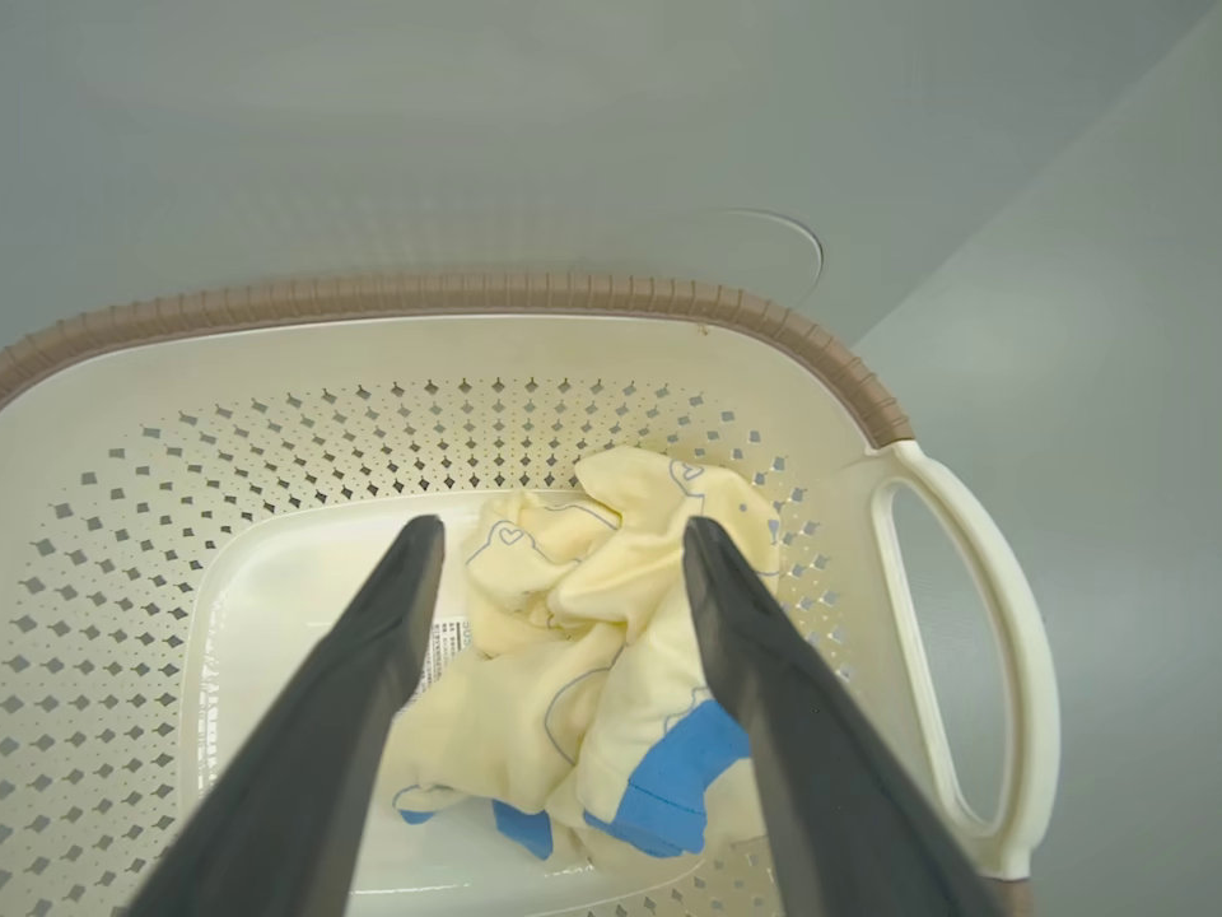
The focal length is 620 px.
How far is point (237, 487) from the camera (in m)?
0.257
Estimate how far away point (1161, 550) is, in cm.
36.1
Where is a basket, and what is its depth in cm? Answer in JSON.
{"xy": [161, 482], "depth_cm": 23.4}
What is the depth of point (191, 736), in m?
0.251
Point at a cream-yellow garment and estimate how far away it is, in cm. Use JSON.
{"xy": [540, 721], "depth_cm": 20.0}
